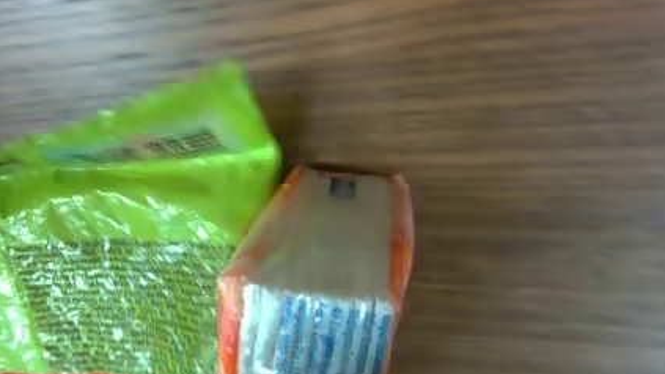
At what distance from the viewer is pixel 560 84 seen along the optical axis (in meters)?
0.103

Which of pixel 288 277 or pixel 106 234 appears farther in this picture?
pixel 106 234

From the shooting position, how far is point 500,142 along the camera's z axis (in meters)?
0.108

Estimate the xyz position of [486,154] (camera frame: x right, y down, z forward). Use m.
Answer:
(0.032, -0.007, 0.110)

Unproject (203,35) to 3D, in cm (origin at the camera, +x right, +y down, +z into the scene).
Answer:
(-2.8, -3.3, 11.2)

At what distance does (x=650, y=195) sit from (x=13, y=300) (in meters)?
0.147

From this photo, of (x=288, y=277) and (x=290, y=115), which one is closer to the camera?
(x=288, y=277)

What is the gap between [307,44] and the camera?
109mm

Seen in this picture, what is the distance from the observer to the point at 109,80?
119 mm

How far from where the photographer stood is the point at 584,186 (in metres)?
0.108

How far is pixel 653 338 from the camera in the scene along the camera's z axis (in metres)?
0.116

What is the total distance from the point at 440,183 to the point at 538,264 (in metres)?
0.028

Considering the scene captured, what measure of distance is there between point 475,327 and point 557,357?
0.020m

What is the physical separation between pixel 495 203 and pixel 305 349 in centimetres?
5.9

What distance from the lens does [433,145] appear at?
111mm

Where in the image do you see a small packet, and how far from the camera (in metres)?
[315,327], 0.072 metres

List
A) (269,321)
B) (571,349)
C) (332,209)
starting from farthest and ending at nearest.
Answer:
1. (571,349)
2. (332,209)
3. (269,321)

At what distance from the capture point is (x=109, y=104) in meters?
0.121
